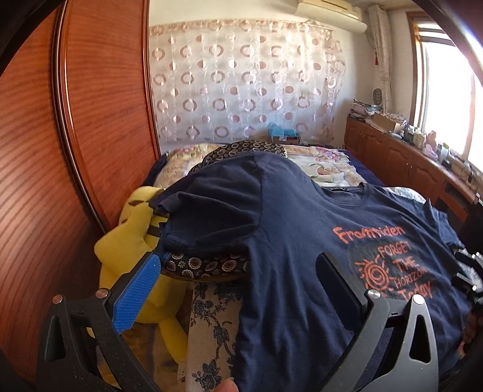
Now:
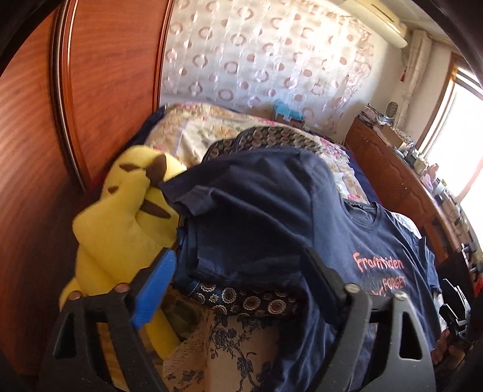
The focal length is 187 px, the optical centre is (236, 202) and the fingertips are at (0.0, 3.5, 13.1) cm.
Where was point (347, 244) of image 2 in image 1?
[321, 220]
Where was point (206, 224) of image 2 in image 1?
[178, 216]
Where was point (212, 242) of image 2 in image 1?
[182, 227]
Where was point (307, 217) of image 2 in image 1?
[257, 197]
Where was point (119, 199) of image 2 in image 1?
[129, 225]
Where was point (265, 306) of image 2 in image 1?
[220, 266]
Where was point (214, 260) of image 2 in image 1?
[180, 236]
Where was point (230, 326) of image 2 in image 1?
[207, 298]
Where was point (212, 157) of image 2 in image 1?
[187, 176]
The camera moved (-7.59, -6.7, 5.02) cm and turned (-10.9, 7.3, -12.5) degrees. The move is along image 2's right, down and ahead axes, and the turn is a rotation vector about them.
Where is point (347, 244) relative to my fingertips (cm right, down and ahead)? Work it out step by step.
Same point in image 1: (321, 220)
Lens distortion: too large to triangulate
Depth by eye ≈ 25.5 cm
Right of the camera ≈ 17.6 cm
Down from the camera ≈ 6.6 cm
From the fingertips = (right, down, depth) − fingertips = (17.6, 6.6, 25.5) − (0.0, 3.5, 13.1) = (17.6, 3.1, 12.4) cm
Between the fingers? no
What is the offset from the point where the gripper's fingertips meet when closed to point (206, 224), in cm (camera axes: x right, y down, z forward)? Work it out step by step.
Same point in image 1: (178, 216)
Lens distortion: small
With the camera's turn undone = (178, 216) rotated by (10.9, -7.3, 12.5) degrees = (152, 164)
Shift in y = 164 − 224 = -60 px
Pixels from centre = 164 − 202 = -38 px
Depth = (focal length × move down − pixels from centre × move ahead) / shift = (187 × (-6.7) − (-38) × 5.02) / (-60) = (-1252.9 − (-190.76)) / (-60) = -1062.14 / (-60) = 17.7 cm
Right of the camera = (x − centre x) × depth / focal length = (206 − 236) × 17.7 / 187 = -2.8 cm
Down from the camera = (y − centre y) × depth / focal length = (224 − 202) × 17.7 / 187 = 2.1 cm
From the fingertips = (right, down, depth) − fingertips = (-2.8, 2.1, 17.7) − (0.0, 3.5, 13.1) = (-2.8, -1.4, 4.6) cm
Between the fingers? no
